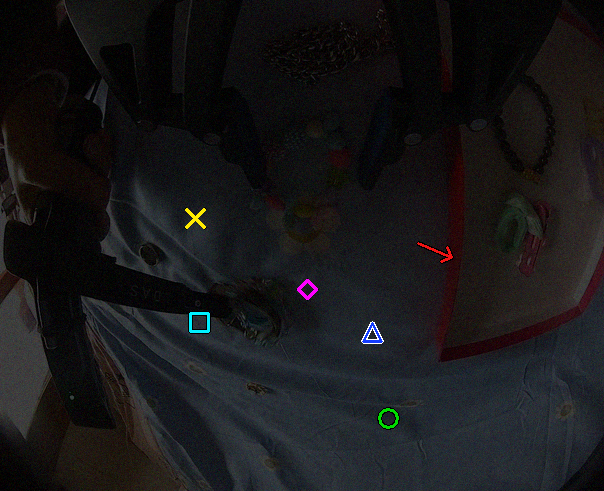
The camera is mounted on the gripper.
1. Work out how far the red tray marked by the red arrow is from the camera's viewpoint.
About 133 mm from the camera.
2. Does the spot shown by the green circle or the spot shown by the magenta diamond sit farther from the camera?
The spot shown by the green circle, it's more distant.
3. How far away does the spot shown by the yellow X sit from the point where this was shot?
I'd estimate 151 mm.
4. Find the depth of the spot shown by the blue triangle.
The camera is 190 mm from the spot shown by the blue triangle.
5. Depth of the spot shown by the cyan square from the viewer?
214 mm, roughly.
